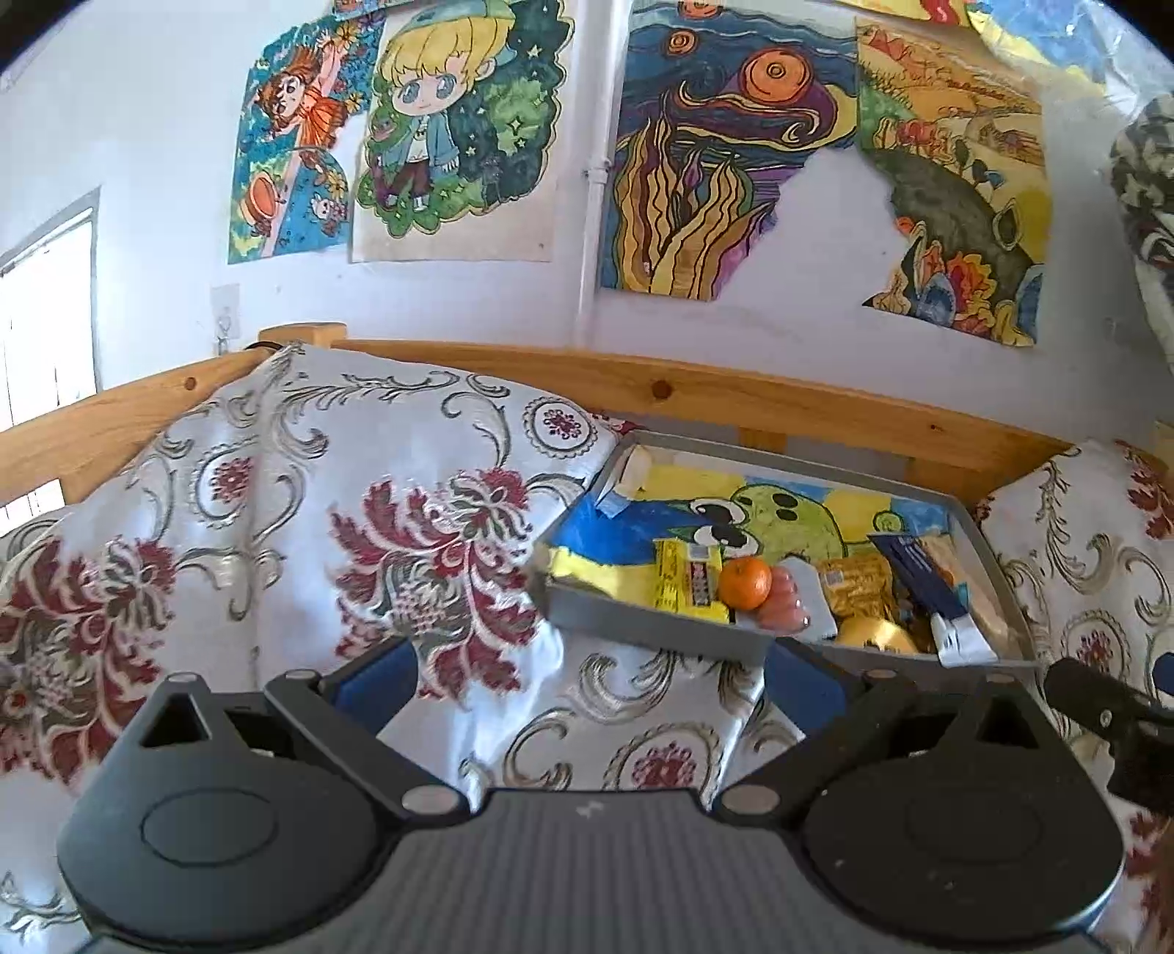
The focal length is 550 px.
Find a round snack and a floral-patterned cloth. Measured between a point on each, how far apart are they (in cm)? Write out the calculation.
Round snack: at (743, 584), depth ≈ 34.3 cm
Floral-patterned cloth: at (1057, 525), depth ≈ 35.4 cm
Gap across the image ≈ 32.0 cm
Depth gap = 35.4 - 34.3 = 1.1 cm
Straight-line distance = √(gap across the image² + depth gap²) = √(32.0² + 1.1²) = 32.0 cm
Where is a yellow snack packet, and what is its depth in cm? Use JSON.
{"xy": [687, 568], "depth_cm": 38.7}
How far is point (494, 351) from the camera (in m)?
0.525
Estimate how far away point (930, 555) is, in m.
0.373
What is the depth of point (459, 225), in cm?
54.4
